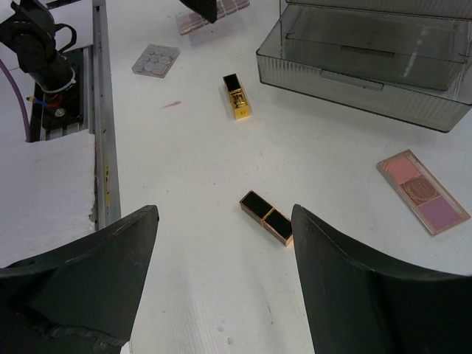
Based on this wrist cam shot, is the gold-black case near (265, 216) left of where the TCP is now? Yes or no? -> no
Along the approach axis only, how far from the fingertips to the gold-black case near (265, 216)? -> Around 100 mm to go.
